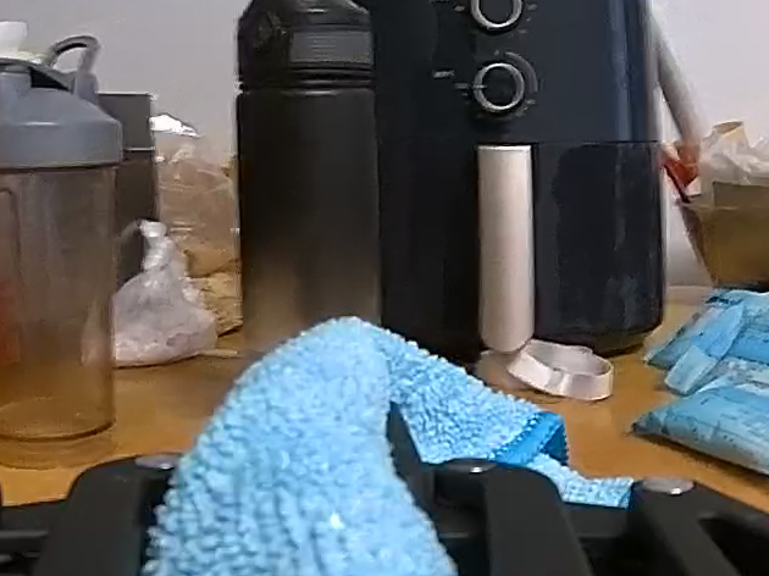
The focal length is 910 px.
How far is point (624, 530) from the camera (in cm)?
9.0
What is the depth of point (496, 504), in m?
0.089
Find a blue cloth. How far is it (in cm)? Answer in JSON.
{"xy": [294, 554], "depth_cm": 8.0}
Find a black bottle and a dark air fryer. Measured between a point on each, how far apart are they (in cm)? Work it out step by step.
Black bottle: pixel (308, 164), depth ≈ 45.3 cm
Dark air fryer: pixel (525, 59), depth ≈ 61.4 cm
Offset in the image plane ≈ 17.2 cm
Depth offset = 61.4 − 45.3 = 16.1 cm
Total distance = √(offset in the image plane² + depth offset²) = √(17.2² + 16.1²) = 23.6 cm
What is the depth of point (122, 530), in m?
0.082
